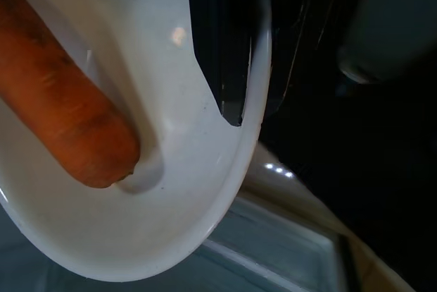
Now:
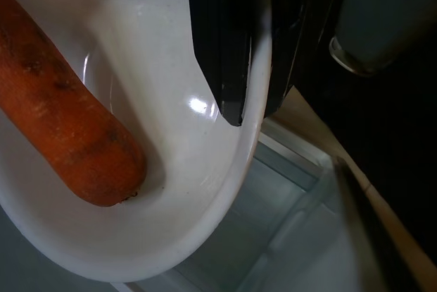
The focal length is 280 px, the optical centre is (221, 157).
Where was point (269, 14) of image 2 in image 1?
on the gripper
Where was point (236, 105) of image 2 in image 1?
on the gripper
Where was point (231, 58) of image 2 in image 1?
on the gripper
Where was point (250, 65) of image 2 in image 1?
on the gripper
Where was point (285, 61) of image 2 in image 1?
on the gripper
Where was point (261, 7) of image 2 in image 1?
on the gripper
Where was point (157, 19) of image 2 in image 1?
out of view
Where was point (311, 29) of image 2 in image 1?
on the gripper
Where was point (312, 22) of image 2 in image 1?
on the gripper
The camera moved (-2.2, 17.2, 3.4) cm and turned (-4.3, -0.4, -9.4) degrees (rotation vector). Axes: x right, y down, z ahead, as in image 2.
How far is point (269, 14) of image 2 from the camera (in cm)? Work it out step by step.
Same point in image 1: it moves with the camera, so can't triangulate
Estimated depth ≈ 6.2 cm
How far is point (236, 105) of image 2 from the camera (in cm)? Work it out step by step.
Same point in image 1: it moves with the camera, so can't triangulate
Estimated depth ≈ 8.0 cm
